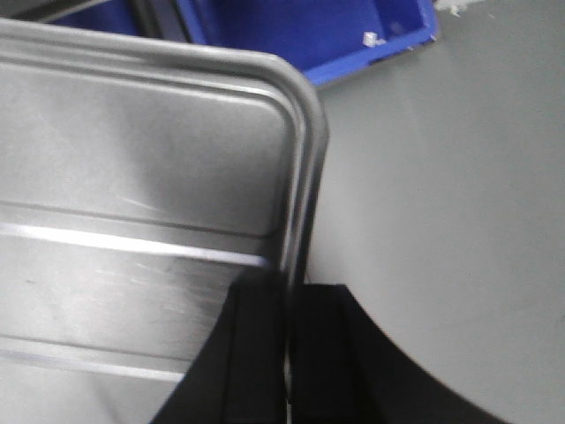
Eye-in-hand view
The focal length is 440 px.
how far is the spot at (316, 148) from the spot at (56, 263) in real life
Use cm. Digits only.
9.2
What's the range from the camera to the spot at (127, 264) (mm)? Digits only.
137
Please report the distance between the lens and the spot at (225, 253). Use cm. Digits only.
13.3
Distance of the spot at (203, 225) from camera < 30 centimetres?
Yep
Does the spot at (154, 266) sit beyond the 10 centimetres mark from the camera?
Yep
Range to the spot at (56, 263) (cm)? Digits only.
13.8
